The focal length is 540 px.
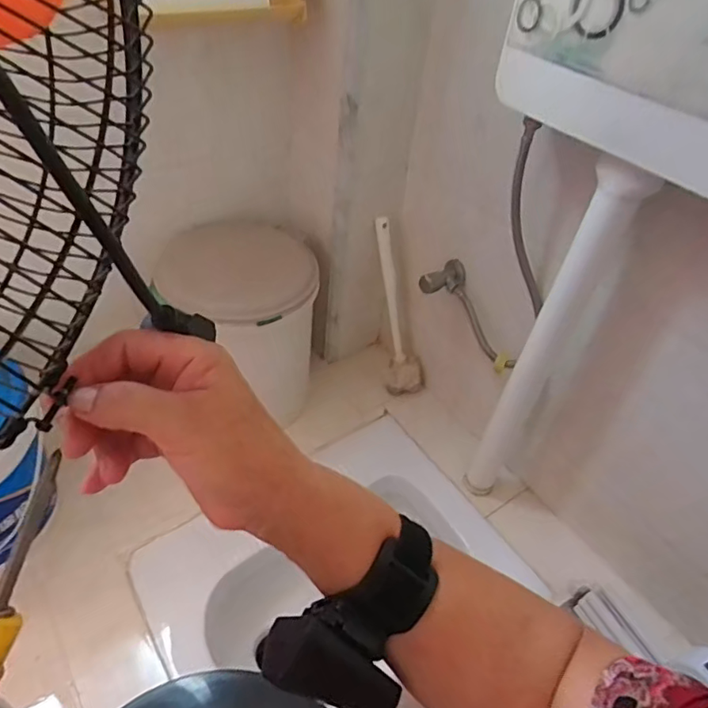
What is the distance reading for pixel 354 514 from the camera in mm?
269

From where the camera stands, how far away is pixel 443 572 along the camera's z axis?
280 mm

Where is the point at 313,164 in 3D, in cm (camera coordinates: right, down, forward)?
(-6.9, -32.2, 91.0)

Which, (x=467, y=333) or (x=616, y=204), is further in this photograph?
(x=467, y=333)

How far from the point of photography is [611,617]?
0.747 metres

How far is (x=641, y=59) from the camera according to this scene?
1.636ft

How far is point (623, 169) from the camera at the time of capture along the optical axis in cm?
55.3

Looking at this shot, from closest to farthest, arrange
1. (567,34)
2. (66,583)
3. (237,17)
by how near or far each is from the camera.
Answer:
(567,34), (237,17), (66,583)

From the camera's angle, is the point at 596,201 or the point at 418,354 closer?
the point at 596,201

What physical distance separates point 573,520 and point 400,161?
68.5 centimetres

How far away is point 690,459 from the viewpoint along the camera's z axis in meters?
0.723

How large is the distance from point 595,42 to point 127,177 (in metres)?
0.490

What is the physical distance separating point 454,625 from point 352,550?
6.6 cm

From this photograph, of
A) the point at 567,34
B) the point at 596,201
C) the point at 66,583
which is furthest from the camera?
the point at 66,583

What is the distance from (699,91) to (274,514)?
0.509 meters

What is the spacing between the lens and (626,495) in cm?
82.2

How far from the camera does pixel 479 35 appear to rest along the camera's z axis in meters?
0.743

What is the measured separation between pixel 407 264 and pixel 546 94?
45.5 centimetres

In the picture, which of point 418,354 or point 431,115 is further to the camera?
point 418,354

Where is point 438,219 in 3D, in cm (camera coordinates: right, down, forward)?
(14.6, -23.3, 92.9)

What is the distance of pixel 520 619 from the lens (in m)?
0.282

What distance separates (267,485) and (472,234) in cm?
72.1

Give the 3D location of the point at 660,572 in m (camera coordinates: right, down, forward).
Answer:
(0.462, 0.331, 0.810)
